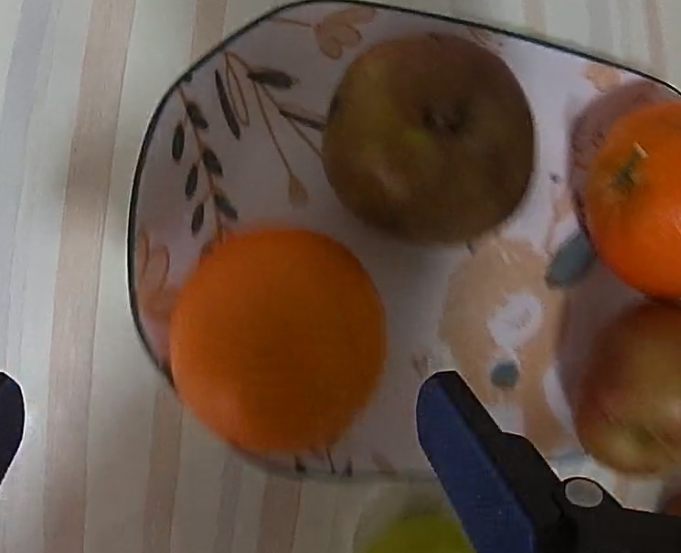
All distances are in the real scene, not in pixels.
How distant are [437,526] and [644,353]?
97 mm

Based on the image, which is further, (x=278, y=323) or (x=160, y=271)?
(x=160, y=271)

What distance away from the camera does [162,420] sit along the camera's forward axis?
0.19m

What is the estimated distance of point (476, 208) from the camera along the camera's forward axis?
0.490ft

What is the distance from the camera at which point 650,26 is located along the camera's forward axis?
243mm

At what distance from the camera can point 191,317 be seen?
135 mm

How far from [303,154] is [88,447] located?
0.13 m

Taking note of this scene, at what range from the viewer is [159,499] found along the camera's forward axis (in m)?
0.19

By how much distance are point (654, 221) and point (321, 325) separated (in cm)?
11.8

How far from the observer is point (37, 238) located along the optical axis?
0.17 metres

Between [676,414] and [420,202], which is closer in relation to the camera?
[420,202]

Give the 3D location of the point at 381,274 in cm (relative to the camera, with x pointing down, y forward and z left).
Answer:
(-0.1, 19.9, -1.5)

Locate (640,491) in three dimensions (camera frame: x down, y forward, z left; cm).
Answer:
(11.6, 25.8, -16.7)

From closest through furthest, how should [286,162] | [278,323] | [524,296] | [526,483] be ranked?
[526,483], [278,323], [286,162], [524,296]

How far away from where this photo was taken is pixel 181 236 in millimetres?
169

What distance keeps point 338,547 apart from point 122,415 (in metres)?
0.10

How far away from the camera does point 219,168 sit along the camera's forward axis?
6.93 inches

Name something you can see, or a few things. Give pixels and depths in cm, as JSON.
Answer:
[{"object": "red apple", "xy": [653, 387], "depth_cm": 17.9}, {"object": "patterned plate", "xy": [214, 112], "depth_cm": 16.8}, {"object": "brown pear", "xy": [429, 135], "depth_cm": 14.1}, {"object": "small orange", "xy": [278, 336], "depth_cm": 13.4}]
